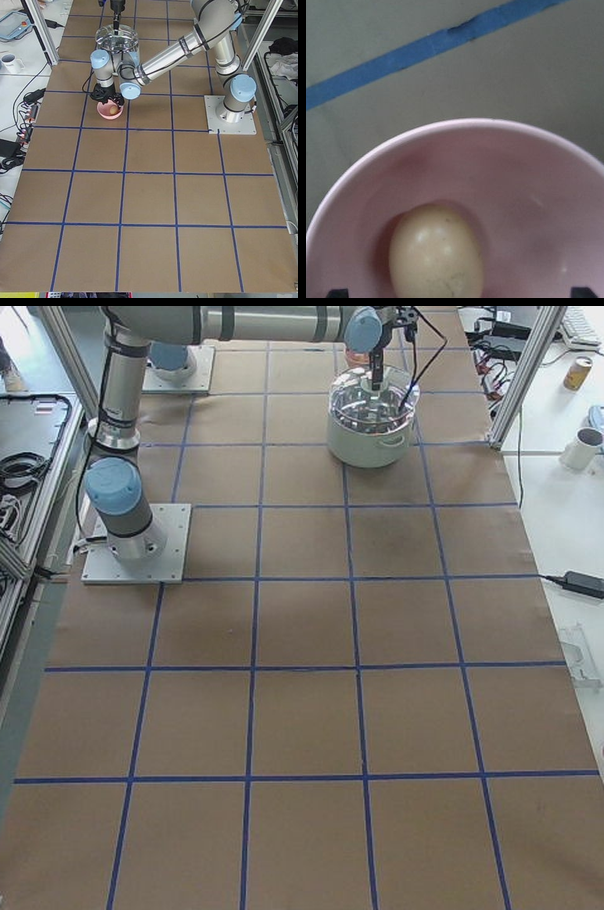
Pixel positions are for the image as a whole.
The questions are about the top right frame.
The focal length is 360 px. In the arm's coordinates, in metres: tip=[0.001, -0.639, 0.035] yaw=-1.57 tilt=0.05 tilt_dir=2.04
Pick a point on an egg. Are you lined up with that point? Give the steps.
Egg: at (435, 267)
Going straight down, the gripper lands at: (457, 297)
Gap right in the image ≈ -0.010 m
Gap up in the image ≈ 0.014 m
Image right, in the arm's axes = (cos(yaw), sin(yaw)) = (cos(-1.57), sin(-1.57)) = (0.001, -1.000)
Image up, in the arm's axes = (-sin(yaw), cos(yaw)) = (1.000, 0.001)
Move = gap right × image right + gap up × image up = -0.010 × (0.001, -1.000) + 0.014 × (1.000, 0.001) = (0.014, 0.010) m
New position = tip + move = (0.001, -0.639) + (0.014, 0.010) = (0.015, -0.629) m
Distance to move = √(0.014² + 0.010²) = 0.017 m
Lined up (within 0.02 m)? 0.017 < 0.02, so yes
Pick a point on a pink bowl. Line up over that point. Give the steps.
Pink bowl: at (553, 212)
Going straight down, the gripper lands at: (457, 297)
Gap right in the image ≈ 0.043 m
Gap up in the image ≈ 0.036 m
Image right, in the arm's axes = (cos(yaw), sin(yaw)) = (cos(-1.57), sin(-1.57)) = (0.001, -1.000)
Image up, in the arm's axes = (-sin(yaw), cos(yaw)) = (1.000, 0.001)
Move = gap right × image right + gap up × image up = 0.043 × (0.001, -1.000) + 0.036 × (1.000, 0.001) = (0.036, -0.043) m
New position = tip + move = (0.001, -0.639) + (0.036, -0.043) = (0.037, -0.682) m
Distance to move = √(0.036² + (-0.043)²) = 0.056 m
Lined up to begin with (within 0.02 m)? 0.056 ≥ 0.02, so no
